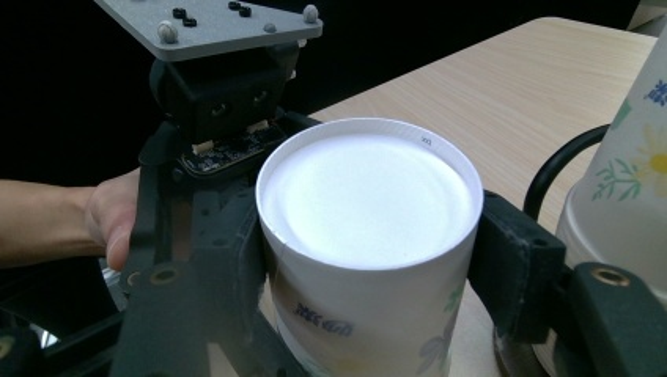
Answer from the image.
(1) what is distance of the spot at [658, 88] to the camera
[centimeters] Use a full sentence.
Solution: The camera is separated from the spot at [658, 88] by 9.3 centimeters.
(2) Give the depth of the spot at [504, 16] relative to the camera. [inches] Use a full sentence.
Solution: The spot at [504, 16] lies at roughly 39.7 inches from the camera.
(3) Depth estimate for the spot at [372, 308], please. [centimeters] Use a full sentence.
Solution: Along the camera's viewing axis, the spot at [372, 308] is 7.3 centimeters out.
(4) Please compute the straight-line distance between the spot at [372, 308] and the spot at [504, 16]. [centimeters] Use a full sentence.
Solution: The 3D distance between the spot at [372, 308] and the spot at [504, 16] comes to 118.9 centimeters.
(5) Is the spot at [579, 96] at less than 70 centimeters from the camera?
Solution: yes
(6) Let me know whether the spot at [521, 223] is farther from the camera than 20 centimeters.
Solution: no
